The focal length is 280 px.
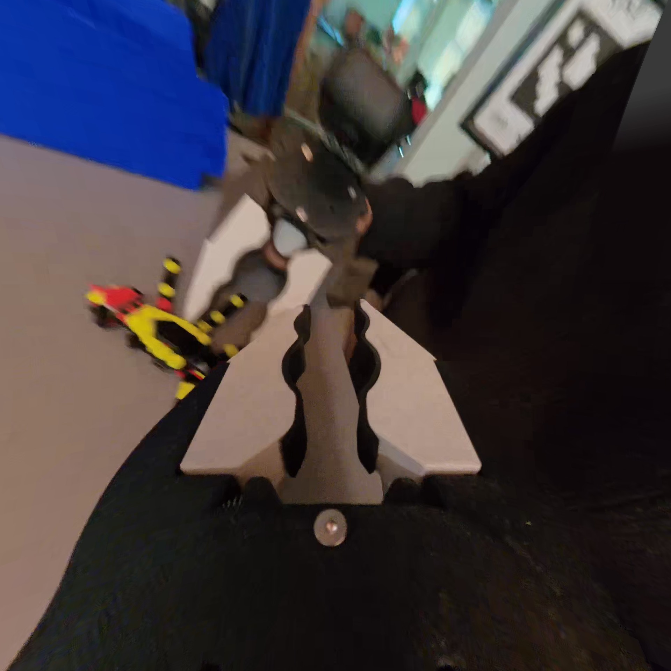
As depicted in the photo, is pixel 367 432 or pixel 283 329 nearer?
pixel 367 432

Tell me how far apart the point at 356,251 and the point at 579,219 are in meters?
0.219

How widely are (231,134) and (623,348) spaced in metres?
0.556

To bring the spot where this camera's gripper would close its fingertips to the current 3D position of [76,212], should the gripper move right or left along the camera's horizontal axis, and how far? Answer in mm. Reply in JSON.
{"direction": "left", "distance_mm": 198}

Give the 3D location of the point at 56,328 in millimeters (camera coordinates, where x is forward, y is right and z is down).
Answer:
(162, -160, -4)

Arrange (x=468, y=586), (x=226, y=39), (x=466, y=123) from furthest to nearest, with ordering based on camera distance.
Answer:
1. (x=226, y=39)
2. (x=466, y=123)
3. (x=468, y=586)

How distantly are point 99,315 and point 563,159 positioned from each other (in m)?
0.365

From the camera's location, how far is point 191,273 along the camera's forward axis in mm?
238

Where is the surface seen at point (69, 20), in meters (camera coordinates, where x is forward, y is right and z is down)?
(0.183, -0.172, -0.204)

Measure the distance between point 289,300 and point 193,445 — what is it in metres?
0.144

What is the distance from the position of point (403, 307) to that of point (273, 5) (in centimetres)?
176.4

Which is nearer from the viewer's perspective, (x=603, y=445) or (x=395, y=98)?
(x=395, y=98)

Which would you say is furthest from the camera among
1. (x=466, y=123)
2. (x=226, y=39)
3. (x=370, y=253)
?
(x=226, y=39)

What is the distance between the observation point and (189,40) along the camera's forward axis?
34.5 centimetres

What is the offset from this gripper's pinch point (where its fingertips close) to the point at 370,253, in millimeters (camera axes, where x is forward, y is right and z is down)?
(215, 45, -93)

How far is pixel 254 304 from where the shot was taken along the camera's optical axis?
10.08 inches

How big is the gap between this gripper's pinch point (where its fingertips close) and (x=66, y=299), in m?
0.168

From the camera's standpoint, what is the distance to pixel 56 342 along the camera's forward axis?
15.8 cm

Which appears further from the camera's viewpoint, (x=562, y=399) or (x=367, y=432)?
(x=562, y=399)

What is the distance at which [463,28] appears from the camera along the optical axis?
304.2 cm

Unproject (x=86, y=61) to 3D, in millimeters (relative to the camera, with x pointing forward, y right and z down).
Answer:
(200, -177, -195)

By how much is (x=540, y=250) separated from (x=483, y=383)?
115mm

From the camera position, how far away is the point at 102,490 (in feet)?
0.432

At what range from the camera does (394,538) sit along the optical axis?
0.049 meters

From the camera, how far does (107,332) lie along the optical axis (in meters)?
0.175

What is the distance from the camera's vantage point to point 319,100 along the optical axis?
0.135 meters

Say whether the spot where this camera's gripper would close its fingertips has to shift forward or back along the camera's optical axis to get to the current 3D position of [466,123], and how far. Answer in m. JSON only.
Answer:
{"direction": "forward", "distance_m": 0.487}
